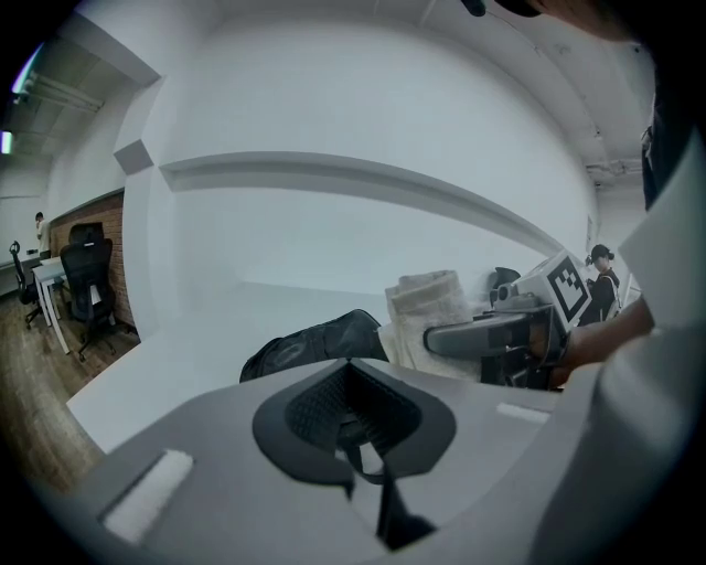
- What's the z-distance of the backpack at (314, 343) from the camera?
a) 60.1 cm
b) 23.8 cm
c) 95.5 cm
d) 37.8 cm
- d
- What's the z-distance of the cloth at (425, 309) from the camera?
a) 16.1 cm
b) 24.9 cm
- a
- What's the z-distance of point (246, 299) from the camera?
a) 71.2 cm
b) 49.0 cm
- a
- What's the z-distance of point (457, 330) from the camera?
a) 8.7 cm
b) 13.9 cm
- b
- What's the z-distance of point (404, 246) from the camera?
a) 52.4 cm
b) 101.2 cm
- b
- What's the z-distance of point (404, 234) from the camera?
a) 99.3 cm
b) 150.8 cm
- a
